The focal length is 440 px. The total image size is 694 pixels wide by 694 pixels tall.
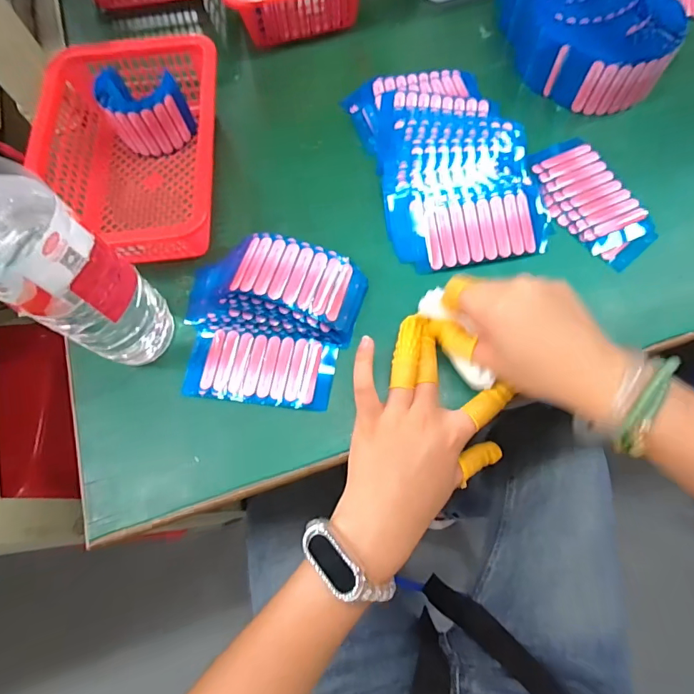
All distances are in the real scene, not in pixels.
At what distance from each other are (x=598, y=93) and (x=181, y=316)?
437mm

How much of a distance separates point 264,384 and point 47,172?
268 mm

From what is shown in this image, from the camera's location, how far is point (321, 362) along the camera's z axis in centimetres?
35.2

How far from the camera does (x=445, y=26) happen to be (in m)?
0.495

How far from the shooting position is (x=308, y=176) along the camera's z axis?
1.397ft

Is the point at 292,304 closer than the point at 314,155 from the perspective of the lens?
Yes

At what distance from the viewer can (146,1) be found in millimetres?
526

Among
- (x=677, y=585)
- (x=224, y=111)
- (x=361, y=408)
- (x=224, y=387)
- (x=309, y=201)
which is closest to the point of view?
(x=361, y=408)

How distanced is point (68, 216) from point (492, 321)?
258mm

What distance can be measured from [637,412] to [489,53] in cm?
42.0

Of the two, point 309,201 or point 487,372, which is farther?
point 309,201

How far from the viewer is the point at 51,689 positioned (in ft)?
5.240

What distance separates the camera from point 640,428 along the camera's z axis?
0.842 feet

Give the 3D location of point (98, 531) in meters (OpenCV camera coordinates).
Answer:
(-0.180, 0.134, 0.320)

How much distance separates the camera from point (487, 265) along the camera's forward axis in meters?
0.374

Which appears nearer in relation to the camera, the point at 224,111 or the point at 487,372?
the point at 487,372

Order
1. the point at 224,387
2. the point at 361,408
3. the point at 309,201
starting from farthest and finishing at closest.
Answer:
1. the point at 309,201
2. the point at 224,387
3. the point at 361,408

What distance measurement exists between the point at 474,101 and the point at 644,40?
5.88 inches

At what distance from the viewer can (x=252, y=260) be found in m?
0.349

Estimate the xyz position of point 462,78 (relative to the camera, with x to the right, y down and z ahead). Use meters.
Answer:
(0.118, -0.276, 0.448)

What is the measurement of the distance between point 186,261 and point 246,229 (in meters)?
0.062

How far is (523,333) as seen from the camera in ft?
0.910

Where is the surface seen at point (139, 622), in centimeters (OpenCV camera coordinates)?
(-80.3, 106.6, 169.8)
